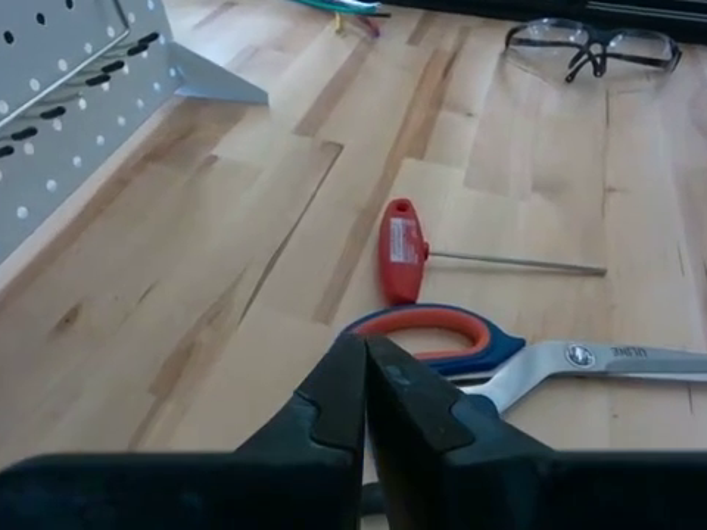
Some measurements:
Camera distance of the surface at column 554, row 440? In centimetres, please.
20.5 cm
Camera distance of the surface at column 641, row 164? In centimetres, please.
34.7 cm
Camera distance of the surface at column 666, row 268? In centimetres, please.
27.8 cm
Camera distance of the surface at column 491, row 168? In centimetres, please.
33.7 cm
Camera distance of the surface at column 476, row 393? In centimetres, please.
20.9 cm
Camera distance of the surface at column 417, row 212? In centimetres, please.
30.2 cm
